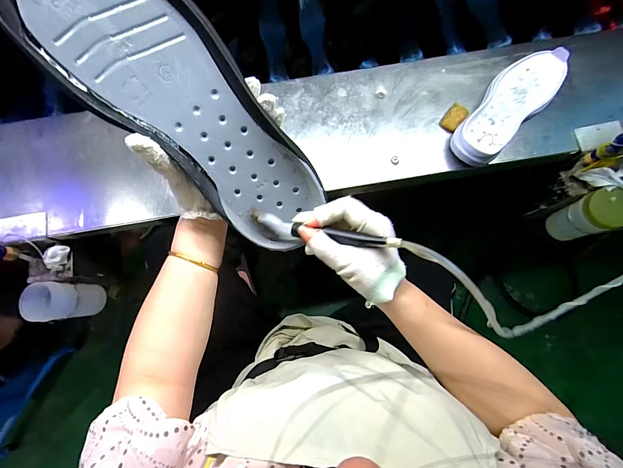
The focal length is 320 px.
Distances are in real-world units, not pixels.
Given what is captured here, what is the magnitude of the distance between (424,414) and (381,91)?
545 mm

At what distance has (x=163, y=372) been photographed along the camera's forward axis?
12.76 inches

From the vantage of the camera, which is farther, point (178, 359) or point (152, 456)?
point (178, 359)

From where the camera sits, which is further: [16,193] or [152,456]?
[16,193]

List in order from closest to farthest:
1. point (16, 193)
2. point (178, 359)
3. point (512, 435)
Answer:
point (512, 435) → point (178, 359) → point (16, 193)

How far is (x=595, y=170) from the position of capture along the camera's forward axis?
577 millimetres

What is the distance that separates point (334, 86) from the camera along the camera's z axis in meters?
0.611

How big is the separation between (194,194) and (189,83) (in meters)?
0.109

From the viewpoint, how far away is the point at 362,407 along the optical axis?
261 millimetres

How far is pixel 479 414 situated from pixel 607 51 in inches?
30.40

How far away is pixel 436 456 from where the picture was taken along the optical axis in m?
0.224

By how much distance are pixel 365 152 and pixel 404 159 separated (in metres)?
0.072

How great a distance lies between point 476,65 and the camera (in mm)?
613

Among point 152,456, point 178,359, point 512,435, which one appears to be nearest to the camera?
point 152,456

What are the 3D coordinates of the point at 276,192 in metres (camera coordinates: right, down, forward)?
(-0.039, -0.047, 0.359)

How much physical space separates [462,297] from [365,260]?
1.034 metres

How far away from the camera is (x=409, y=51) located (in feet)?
2.252

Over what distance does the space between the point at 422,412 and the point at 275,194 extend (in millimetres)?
251

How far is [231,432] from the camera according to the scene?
9.82 inches

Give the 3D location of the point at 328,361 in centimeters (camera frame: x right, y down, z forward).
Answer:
(2.0, 15.0, 37.3)

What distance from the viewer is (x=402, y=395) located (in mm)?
271

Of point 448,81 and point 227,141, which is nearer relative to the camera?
point 227,141

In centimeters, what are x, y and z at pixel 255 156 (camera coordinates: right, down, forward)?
(-6.0, -8.3, 33.9)
